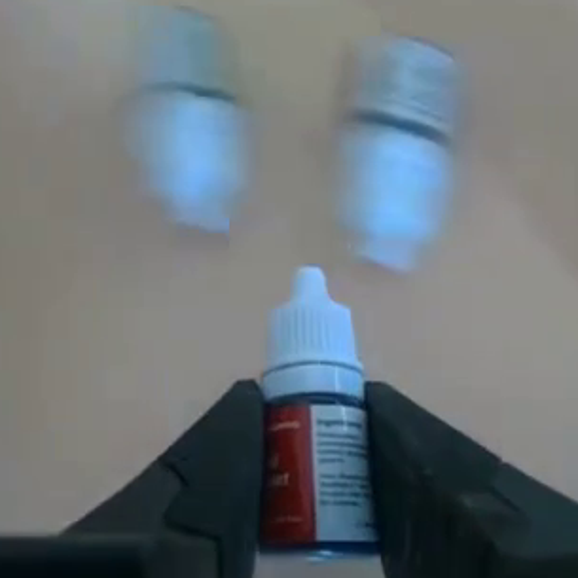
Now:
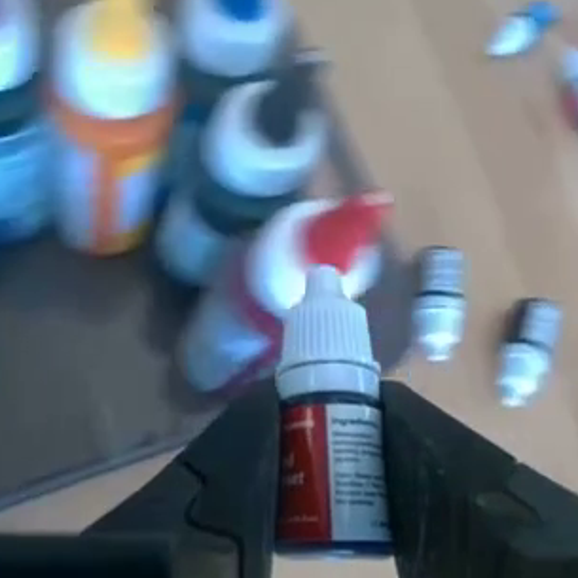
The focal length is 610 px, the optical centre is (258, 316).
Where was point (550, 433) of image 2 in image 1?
[472, 276]
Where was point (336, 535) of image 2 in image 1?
moved
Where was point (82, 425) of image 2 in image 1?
out of view
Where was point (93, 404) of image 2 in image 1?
out of view
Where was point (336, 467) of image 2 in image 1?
moved
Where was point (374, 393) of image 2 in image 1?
on the gripper
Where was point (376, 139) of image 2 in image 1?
out of view
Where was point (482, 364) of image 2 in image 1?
[290, 195]
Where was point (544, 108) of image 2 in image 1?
out of view
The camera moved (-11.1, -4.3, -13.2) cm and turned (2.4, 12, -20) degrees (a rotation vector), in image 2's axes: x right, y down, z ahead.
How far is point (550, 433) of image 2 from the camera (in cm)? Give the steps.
In image 1: (472, 276)
Lens distortion: small
With the camera's turn undone = (472, 276) rotated by (-2.4, -12, 20) degrees = (335, 353)
Shift in x = 335 - 550 = -215 px
Pixels from centre = 335 - 258 = 77 px
Depth = (focal length * move right - pixels from centre * move ahead) / shift = (610 * (-11.1) - 77 * (-13.2)) / (-215) = (-6771 - (-1016.4)) / (-215) = -5754.6 / (-215) = 26.8 cm
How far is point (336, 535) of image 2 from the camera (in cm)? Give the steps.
In image 1: it moved, so can't triangulate
Estimated depth ~ 8.4 cm
